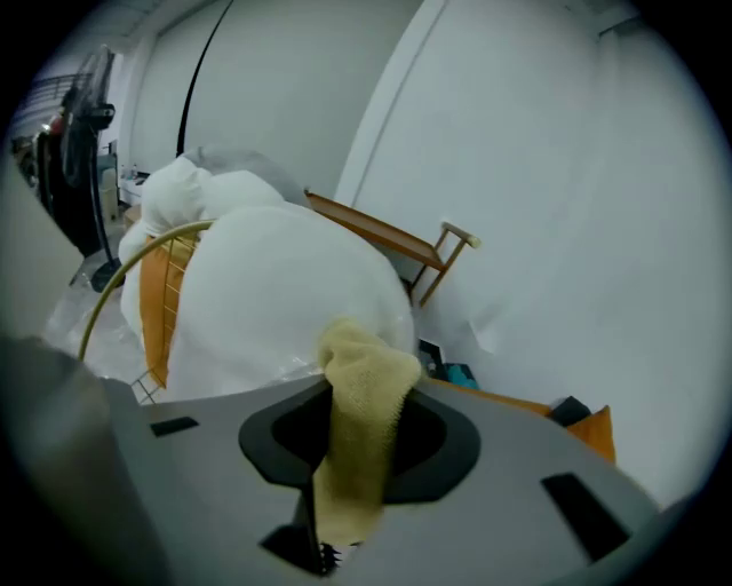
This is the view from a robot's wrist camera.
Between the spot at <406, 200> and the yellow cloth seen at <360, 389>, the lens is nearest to the yellow cloth seen at <360, 389>.
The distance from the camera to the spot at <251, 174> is 225 mm.
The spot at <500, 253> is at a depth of 776 mm.
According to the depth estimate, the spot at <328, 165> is 856 mm from the camera.
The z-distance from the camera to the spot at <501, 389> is 669 mm.
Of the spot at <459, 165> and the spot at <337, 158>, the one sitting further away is the spot at <337, 158>.
